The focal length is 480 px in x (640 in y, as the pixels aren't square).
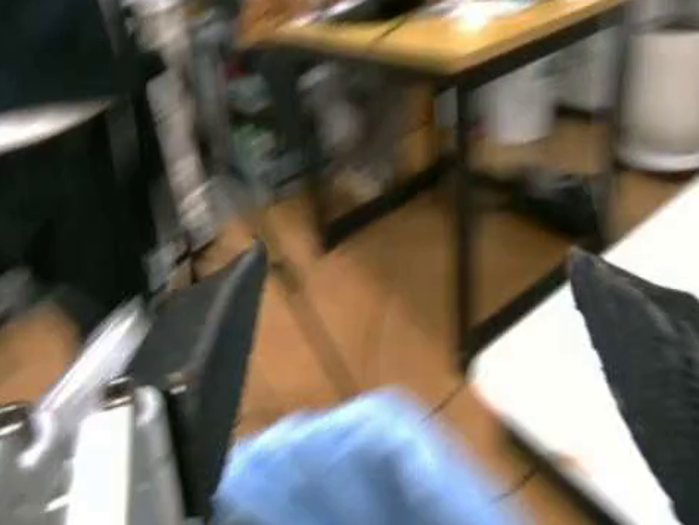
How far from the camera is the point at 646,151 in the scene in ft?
6.911

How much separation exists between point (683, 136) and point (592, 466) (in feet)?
7.291

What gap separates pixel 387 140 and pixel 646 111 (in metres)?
1.138

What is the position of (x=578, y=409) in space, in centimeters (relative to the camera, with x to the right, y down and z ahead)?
(14.7, 7.0, 29.9)

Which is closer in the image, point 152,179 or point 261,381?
point 152,179

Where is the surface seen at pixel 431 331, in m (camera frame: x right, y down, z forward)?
(0.285, 0.178, 1.650)

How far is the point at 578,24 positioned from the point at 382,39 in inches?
21.35

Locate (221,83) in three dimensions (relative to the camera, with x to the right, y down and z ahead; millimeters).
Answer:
(-775, -820, 2954)

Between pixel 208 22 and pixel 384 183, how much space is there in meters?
1.436

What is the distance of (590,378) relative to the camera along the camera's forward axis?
12.38 inches

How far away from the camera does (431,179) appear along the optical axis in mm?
2439

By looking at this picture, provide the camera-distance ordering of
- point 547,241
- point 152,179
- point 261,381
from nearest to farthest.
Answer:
point 152,179
point 261,381
point 547,241

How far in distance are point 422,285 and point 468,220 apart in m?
0.602

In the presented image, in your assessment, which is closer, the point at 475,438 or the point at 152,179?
the point at 152,179

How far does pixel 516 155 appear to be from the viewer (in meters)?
2.459

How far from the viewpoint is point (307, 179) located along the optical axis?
2.025m

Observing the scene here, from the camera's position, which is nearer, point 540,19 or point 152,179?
point 152,179

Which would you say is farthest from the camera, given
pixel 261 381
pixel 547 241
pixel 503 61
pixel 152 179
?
pixel 547 241

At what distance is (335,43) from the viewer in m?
1.484

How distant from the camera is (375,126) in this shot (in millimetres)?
2067

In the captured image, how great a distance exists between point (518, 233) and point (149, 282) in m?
1.603

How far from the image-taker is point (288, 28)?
1.834m

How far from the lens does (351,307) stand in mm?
1824
